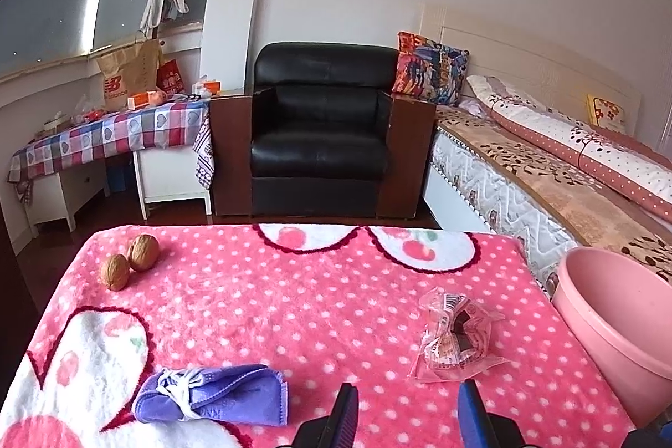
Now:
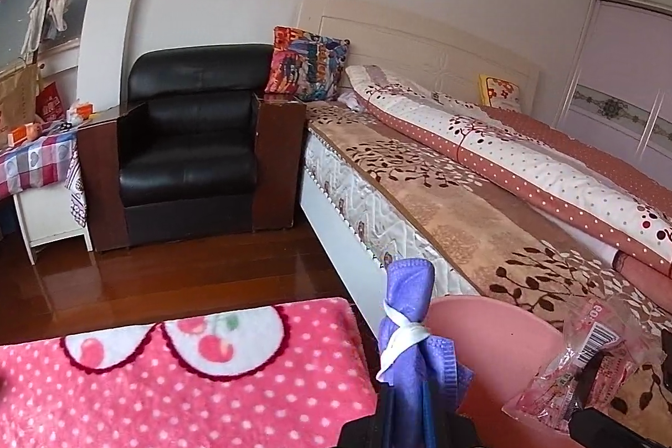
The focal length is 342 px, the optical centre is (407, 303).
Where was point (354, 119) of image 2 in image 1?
[480, 123]
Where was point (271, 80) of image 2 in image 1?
[397, 81]
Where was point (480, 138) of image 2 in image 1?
[599, 147]
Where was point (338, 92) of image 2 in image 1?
[459, 99]
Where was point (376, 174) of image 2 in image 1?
[512, 168]
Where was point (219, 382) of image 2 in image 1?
[424, 274]
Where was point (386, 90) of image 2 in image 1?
[508, 100]
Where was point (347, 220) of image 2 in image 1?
[477, 210]
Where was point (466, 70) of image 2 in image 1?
[575, 89]
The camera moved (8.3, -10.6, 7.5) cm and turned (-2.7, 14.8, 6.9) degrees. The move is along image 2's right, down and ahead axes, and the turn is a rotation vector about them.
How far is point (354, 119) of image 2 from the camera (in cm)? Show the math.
Match in image 1: (480, 123)
Lens distortion: too large to triangulate
Depth ≈ 114.6 cm
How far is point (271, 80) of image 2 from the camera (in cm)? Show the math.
Match in image 1: (397, 81)
Lens distortion: too large to triangulate
Depth ≈ 122.4 cm
